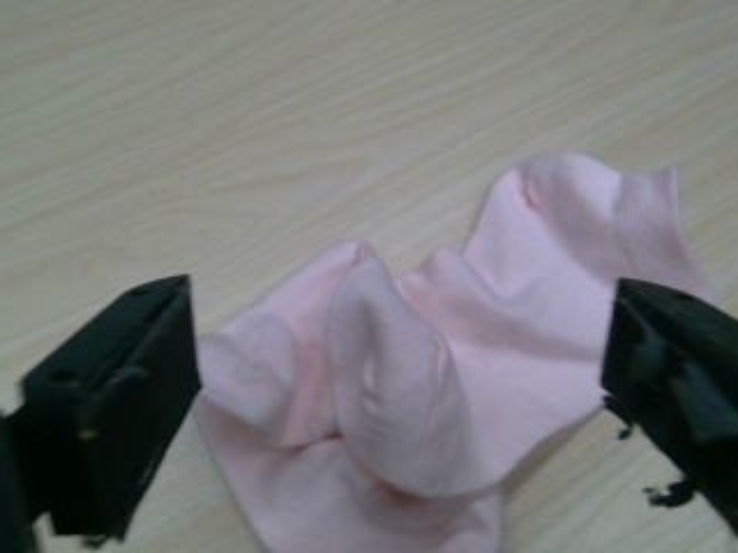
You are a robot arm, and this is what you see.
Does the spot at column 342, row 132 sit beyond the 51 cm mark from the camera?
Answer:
No
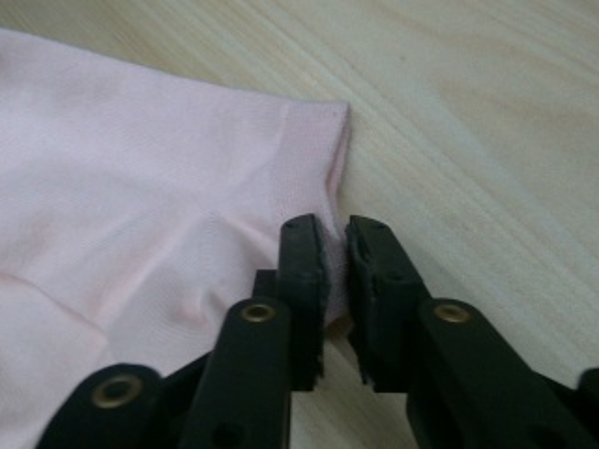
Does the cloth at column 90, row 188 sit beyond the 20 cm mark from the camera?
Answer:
No
